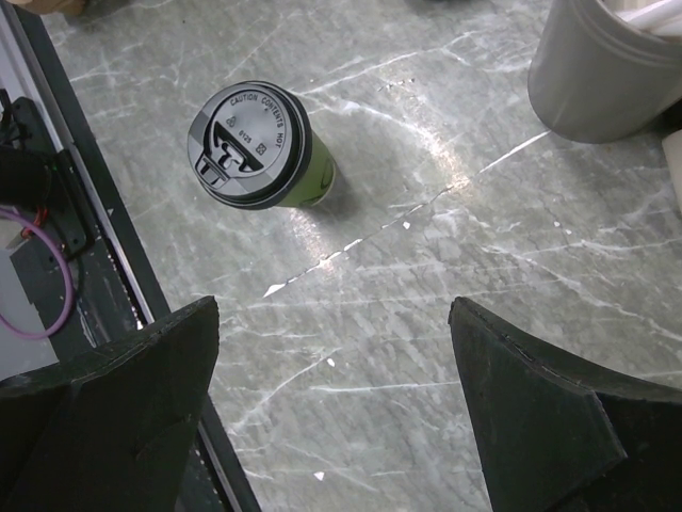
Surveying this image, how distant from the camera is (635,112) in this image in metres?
0.27

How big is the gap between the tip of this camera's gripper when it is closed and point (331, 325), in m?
0.24

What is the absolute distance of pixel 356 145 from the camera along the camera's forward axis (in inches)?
15.15

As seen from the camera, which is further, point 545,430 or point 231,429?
point 231,429

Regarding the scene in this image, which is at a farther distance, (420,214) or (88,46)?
(88,46)

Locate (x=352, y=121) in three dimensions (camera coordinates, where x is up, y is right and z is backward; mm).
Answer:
(122, 3, -386)

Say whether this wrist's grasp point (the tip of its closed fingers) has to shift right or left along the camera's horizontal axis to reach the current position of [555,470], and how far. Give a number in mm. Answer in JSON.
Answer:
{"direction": "right", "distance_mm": 42}

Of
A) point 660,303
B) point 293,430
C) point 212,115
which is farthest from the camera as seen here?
point 293,430

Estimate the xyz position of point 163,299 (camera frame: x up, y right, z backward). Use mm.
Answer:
(-48, -196, -441)

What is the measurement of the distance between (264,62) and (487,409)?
398mm

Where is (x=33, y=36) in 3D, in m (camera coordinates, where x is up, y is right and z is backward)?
(0.258, -0.377, -0.496)

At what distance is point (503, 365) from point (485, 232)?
0.27 meters

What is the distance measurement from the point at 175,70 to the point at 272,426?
14.86 inches

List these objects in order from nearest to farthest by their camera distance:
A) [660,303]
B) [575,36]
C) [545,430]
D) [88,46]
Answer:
1. [545,430]
2. [575,36]
3. [660,303]
4. [88,46]

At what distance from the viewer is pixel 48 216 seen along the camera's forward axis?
1.548 ft

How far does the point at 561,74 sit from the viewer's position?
0.879 ft

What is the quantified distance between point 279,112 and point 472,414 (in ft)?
0.73

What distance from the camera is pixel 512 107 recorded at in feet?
1.14

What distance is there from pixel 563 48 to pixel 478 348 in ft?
0.71

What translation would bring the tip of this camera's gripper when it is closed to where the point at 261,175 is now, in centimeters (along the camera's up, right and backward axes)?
(7.0, -5.3, -13.0)

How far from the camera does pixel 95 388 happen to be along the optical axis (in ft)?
0.25

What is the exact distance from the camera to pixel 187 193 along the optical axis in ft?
1.42

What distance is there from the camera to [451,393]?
1.174 feet

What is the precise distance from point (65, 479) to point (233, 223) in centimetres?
36.0

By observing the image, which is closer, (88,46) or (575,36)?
(575,36)

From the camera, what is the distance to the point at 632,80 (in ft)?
0.74

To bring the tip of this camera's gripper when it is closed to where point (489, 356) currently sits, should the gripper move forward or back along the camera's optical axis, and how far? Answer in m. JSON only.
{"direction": "back", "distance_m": 0.042}
